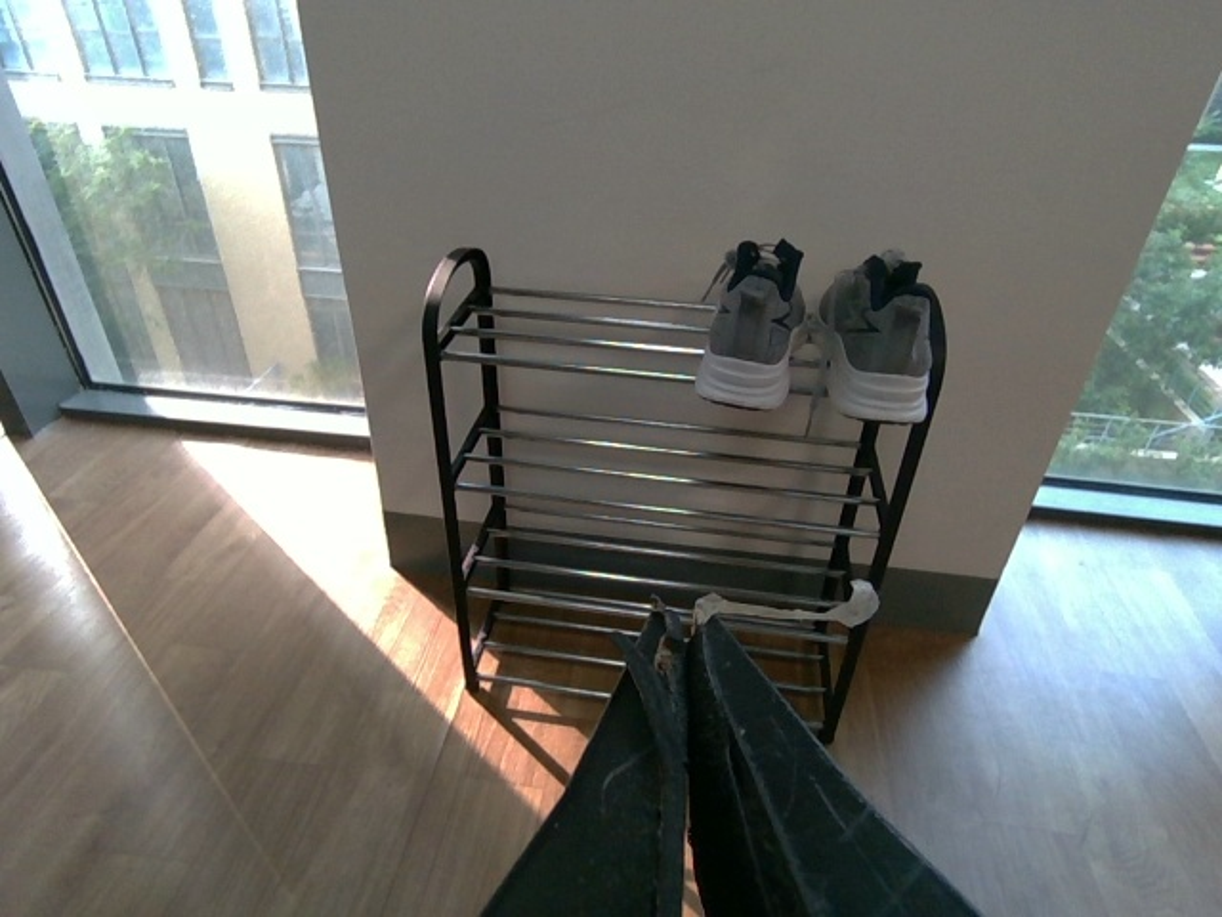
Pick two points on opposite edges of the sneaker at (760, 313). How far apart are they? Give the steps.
Physical size: about 14.2 cm
Edge pixels: (740, 405), (777, 243)
Apparent size = sqrt((777 - 740)^2 + (405 - 243)^2) = 166 px
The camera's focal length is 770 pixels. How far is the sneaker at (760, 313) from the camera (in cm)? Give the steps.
Depth = focal length * physical size / apparent size = 770 * 14.2 / 166 = 65.9 cm
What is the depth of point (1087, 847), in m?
0.838
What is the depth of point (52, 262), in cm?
147.5
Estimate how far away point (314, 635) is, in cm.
109.1
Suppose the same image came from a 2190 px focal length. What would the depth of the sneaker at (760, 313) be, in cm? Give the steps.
Depth = focal length * physical size / apparent size = 2190 * 14.2 / 166 = 187.3 cm
